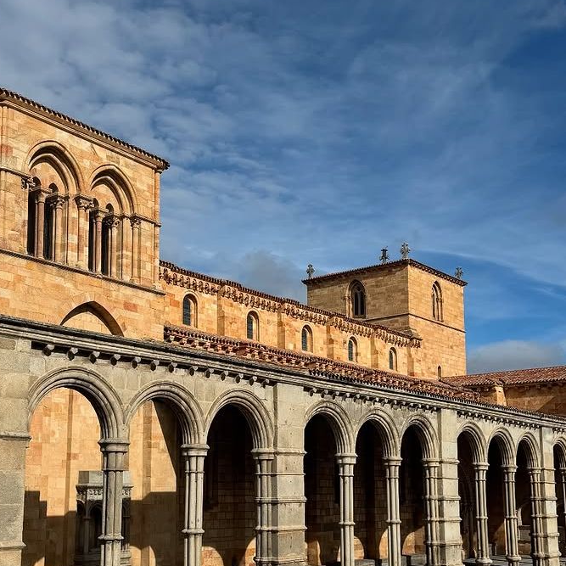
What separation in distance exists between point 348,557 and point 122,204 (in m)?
11.9

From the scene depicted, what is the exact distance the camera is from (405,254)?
5021cm

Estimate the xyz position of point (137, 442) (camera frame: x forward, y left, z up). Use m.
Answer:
(23.27, 4.10, -4.50)

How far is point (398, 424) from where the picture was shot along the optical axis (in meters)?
24.7

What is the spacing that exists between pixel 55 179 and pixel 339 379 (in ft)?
30.9

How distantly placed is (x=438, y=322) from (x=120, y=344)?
122 ft

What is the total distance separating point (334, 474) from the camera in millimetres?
30872

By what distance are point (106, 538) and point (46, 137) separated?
11.4 metres

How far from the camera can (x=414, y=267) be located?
4973 centimetres

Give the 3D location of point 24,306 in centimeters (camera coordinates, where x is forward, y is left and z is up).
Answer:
(2053, 641, -58)

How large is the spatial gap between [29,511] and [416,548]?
20955 millimetres

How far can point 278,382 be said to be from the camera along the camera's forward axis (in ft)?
67.2

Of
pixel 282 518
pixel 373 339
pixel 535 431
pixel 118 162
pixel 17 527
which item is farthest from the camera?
pixel 373 339

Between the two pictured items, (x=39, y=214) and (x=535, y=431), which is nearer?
(x=39, y=214)

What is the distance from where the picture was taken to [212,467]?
85.9 ft

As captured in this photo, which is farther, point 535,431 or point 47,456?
point 535,431

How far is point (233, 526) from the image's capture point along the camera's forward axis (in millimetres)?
26360

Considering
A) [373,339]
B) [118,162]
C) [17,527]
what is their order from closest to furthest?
[17,527] < [118,162] < [373,339]

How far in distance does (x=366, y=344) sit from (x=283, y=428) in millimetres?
22606

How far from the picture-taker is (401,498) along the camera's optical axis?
34.9m

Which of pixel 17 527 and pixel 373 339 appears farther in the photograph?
pixel 373 339

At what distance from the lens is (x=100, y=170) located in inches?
940

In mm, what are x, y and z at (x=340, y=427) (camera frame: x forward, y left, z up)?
(22611, -1565, -3912)
